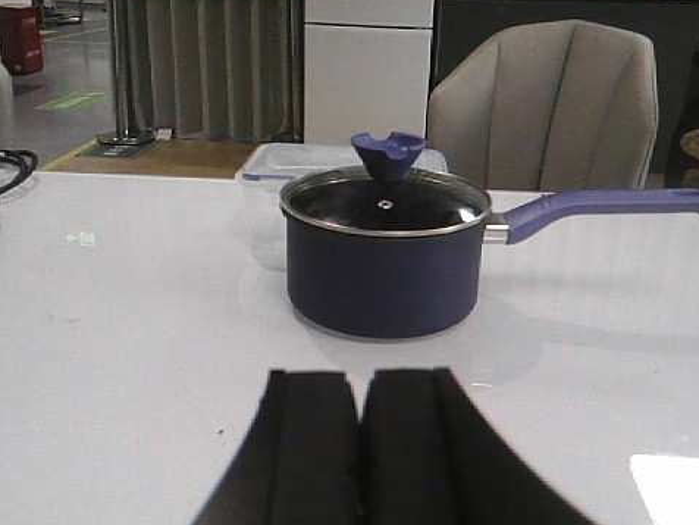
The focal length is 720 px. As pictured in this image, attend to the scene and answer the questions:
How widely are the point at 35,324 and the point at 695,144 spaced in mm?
1555

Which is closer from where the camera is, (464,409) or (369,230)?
(464,409)

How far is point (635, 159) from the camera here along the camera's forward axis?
1369 millimetres

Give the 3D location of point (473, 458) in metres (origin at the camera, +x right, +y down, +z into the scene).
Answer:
(0.015, 0.024, 0.092)

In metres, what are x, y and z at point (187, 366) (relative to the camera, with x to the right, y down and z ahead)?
(-0.115, 0.074, 0.519)

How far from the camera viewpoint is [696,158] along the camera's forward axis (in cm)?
167.1

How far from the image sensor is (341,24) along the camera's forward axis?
3.293 metres

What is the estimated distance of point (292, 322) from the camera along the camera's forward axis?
58.4 centimetres

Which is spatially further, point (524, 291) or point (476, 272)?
point (524, 291)

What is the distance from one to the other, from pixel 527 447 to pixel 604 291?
0.258 metres

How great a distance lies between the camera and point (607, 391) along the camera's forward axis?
50.7 cm

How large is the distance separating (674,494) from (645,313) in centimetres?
23.4

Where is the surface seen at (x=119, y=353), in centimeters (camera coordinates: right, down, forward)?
(-16.8, 6.6, 53.3)

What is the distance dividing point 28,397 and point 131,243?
0.273 m

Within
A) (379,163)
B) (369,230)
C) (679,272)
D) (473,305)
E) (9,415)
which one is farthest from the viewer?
(679,272)

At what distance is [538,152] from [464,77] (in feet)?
0.767

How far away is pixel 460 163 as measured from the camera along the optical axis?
63.62 inches

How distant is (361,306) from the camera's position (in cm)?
55.2

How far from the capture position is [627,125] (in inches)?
55.25

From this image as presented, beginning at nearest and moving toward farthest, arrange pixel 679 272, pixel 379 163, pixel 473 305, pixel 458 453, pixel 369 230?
pixel 458 453 → pixel 369 230 → pixel 379 163 → pixel 473 305 → pixel 679 272

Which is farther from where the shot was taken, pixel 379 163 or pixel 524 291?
pixel 524 291

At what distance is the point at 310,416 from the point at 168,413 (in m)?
0.392

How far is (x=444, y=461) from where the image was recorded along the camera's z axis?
3.76 inches
